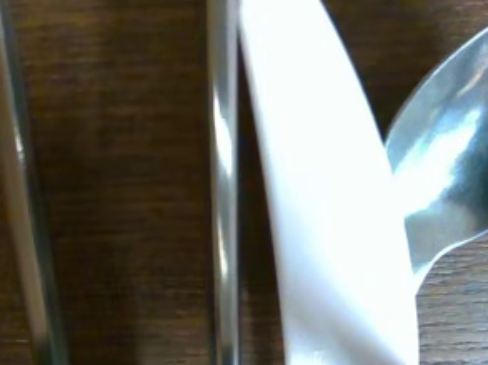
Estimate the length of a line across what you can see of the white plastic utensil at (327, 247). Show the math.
Actual span: about 2.0 cm
Edges: (276, 253), (405, 238)
Span in pixels = sqrt((405 - 276)^2 + (253 - 238)^2) = 130 px
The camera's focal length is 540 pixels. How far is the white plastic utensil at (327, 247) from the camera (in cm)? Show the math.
Distance = focal length * actual span / span in pixels = 540 * 2.0 / 130 = 8.3 cm
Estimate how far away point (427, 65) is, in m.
0.090
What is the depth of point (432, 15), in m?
0.088
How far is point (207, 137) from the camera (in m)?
0.091
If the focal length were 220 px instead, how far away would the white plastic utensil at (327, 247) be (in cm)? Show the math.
Distance = focal length * actual span / span in pixels = 220 * 2.0 / 130 = 3.4 cm
